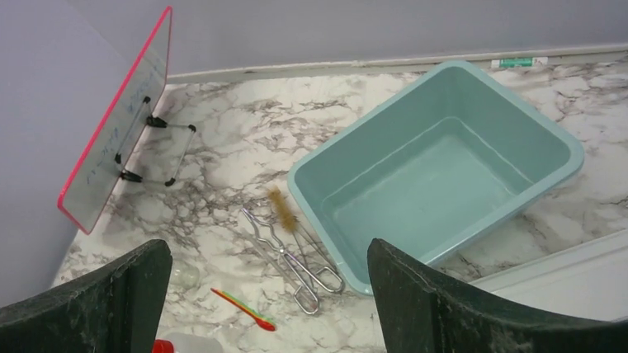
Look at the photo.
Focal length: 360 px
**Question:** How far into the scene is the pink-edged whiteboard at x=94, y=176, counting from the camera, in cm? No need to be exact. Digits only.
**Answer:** 63

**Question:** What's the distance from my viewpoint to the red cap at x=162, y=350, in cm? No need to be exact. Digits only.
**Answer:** 48

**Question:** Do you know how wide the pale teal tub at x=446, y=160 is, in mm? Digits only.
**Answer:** 289

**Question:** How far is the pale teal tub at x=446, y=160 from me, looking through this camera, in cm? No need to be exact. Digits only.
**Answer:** 57

